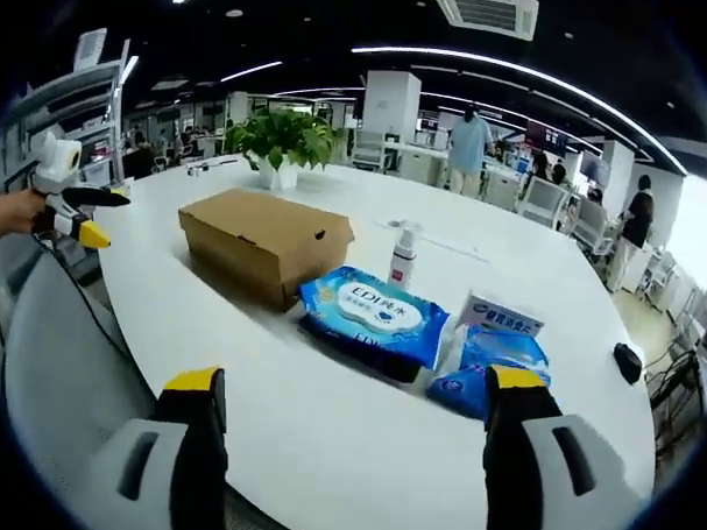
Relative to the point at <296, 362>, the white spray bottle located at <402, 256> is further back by 56 millimetres.
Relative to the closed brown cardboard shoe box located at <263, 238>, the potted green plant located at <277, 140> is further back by 372 millimetres.
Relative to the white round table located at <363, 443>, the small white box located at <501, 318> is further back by 89 millimetres.
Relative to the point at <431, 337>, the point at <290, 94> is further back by 5108 millimetres.
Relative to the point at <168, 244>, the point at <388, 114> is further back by 4307 millimetres.
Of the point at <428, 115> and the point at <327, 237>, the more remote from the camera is the point at <428, 115>.
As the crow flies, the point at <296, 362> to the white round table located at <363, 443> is 118 millimetres.
